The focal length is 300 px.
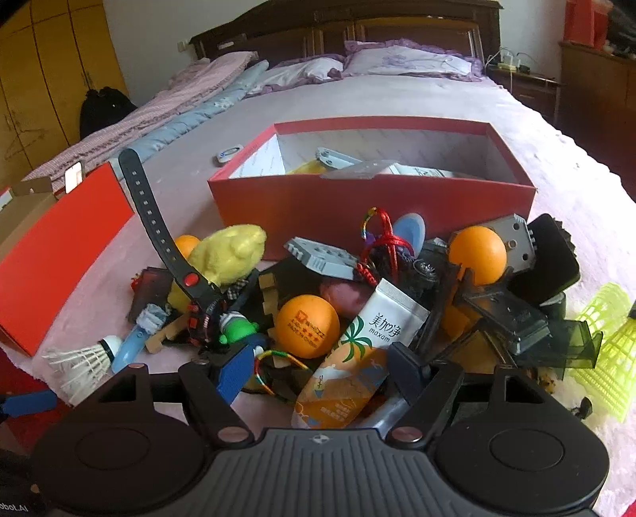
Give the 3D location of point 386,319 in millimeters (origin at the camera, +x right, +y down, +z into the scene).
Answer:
(32, 20, 143)

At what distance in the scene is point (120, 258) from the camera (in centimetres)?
35.8

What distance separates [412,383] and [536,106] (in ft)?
5.984

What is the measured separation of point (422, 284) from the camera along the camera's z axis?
0.511 feet

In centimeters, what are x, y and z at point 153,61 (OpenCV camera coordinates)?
(-139.2, -180.0, 166.7)

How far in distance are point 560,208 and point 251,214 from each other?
1.241 feet

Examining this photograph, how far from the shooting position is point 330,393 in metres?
0.147

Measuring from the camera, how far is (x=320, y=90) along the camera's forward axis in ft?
3.328

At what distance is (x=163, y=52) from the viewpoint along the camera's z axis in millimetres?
1608

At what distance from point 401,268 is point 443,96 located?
3.012 ft

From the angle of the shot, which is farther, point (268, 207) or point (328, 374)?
point (268, 207)

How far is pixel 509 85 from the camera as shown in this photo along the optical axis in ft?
3.563

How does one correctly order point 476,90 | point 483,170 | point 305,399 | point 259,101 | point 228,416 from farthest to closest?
point 259,101 → point 476,90 → point 483,170 → point 305,399 → point 228,416

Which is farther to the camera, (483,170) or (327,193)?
(483,170)

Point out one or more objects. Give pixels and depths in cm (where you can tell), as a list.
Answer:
- toothpaste tube [354, 358]: 14.8 cm
- red box [368, 203]

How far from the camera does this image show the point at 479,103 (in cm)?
69.1

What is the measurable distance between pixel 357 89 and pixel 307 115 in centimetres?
37.8

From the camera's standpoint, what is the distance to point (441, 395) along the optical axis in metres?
0.071
